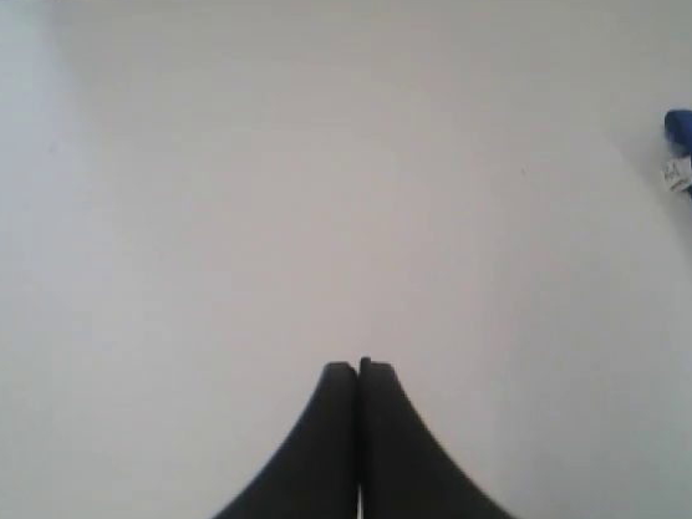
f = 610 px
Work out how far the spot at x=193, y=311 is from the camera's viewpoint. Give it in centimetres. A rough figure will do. Depth: 37 centimetres.
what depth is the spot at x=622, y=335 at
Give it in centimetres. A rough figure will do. Roughly 34 centimetres.
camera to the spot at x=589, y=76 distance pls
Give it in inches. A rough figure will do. The camera is 21 inches from the spot at x=589, y=76.
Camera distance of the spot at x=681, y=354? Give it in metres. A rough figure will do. Approximately 0.33 metres.
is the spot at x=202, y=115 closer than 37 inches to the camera Yes.
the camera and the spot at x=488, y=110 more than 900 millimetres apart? No.
